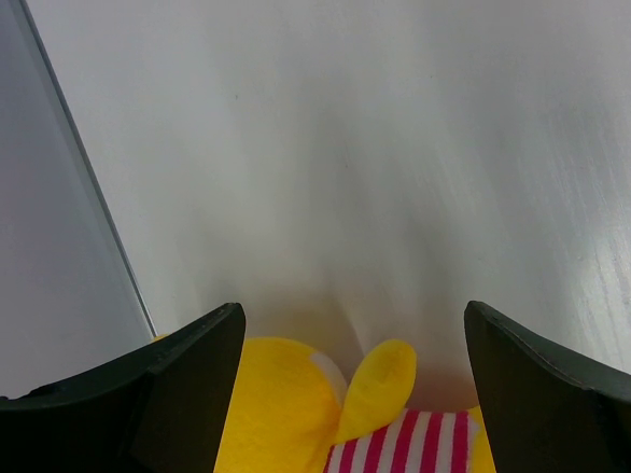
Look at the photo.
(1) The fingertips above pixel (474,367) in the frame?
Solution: yes
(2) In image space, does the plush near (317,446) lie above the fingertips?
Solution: no
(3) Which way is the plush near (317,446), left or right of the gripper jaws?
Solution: left
